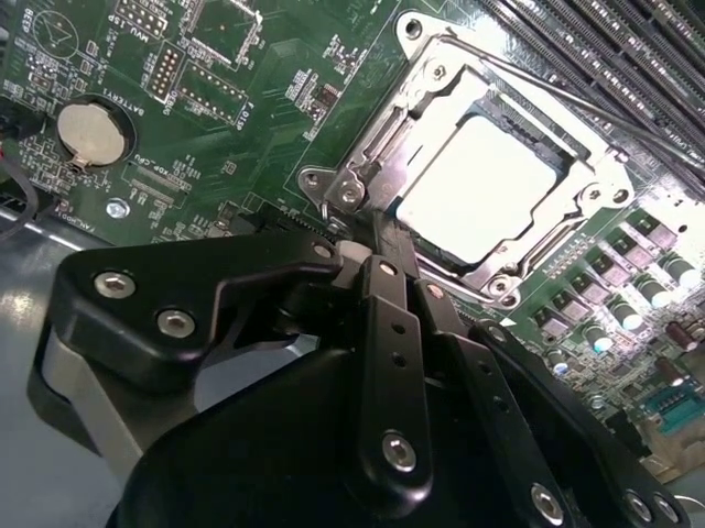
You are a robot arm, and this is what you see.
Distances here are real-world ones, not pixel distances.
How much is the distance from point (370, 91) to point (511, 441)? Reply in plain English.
I get 11 cm.
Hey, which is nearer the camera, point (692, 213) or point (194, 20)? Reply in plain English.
Point (194, 20) is the nearer one.
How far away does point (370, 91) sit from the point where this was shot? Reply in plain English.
Looks like 14 cm.
